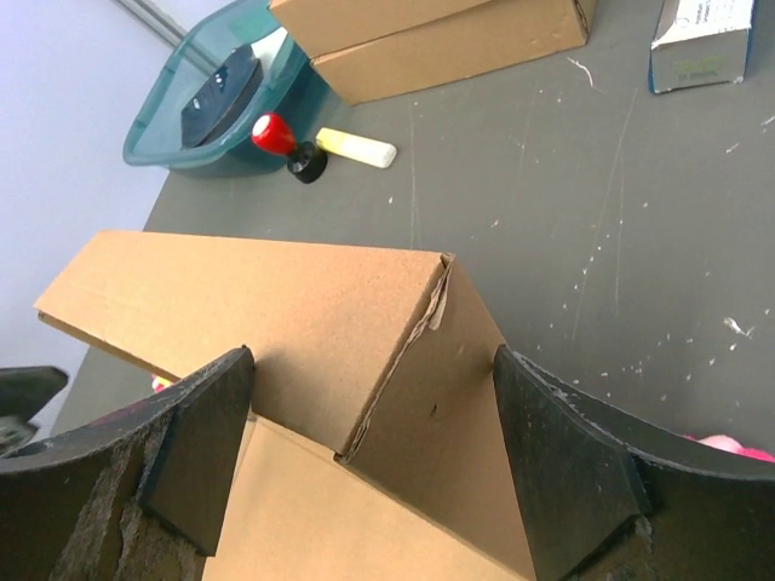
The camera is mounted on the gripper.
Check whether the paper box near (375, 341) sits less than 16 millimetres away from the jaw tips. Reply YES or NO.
NO.
